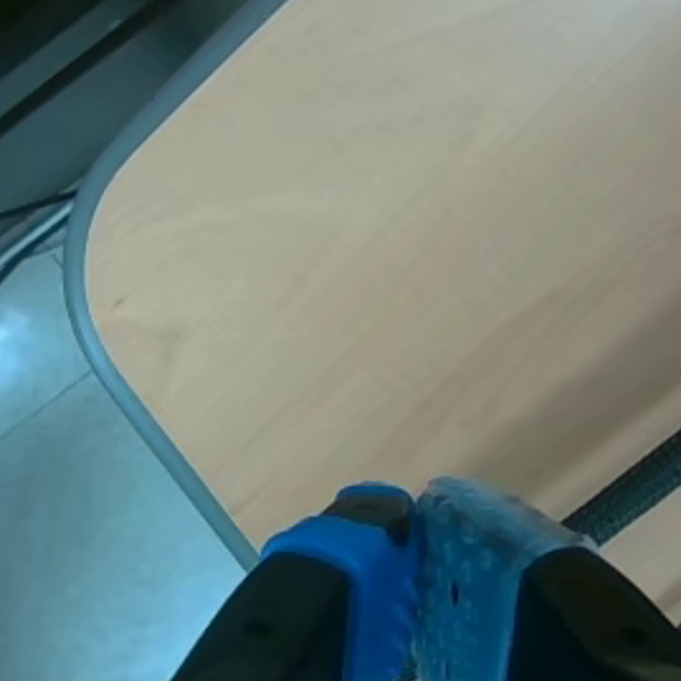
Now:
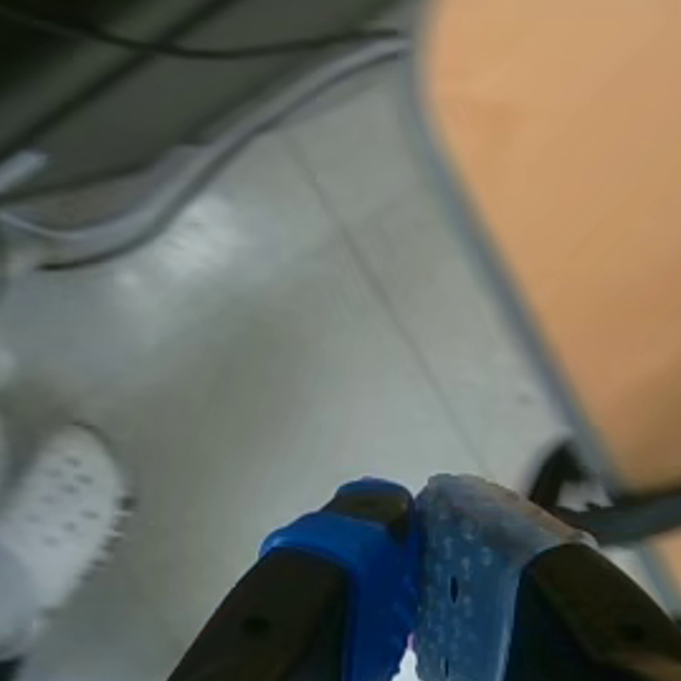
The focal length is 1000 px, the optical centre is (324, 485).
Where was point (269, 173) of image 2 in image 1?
[39, 295]
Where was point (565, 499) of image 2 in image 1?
hidden
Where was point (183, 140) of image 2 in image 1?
out of view
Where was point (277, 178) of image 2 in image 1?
[47, 300]
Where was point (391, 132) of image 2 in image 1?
hidden
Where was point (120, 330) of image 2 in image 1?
out of view
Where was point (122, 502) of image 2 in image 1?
out of view
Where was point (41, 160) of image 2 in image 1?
out of view
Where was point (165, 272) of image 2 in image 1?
out of view
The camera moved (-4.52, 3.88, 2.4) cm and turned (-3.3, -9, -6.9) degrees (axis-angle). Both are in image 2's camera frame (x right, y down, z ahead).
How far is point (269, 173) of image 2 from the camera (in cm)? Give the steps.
In image 1: (39, 295)
Lens distortion: small
Corrected for the turn = (39, 295) rotated by (3.3, 9, 6.9) degrees = (227, 218)
Shift in y = 218 - 173 = 45 px
Pixels from centre = 218 - 485 = -267 px
Depth = (focal length * move down - pixels from centre * move ahead) / shift = (1000 * 3.88 - (-267) * 2.4) / 45 = (3880 - (-640.8)) / 45 = 4520.8 / 45 = 100.5 cm
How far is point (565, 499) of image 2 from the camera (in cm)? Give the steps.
In image 1: hidden, so can't triangulate
Depth by eye: about 33.2 cm
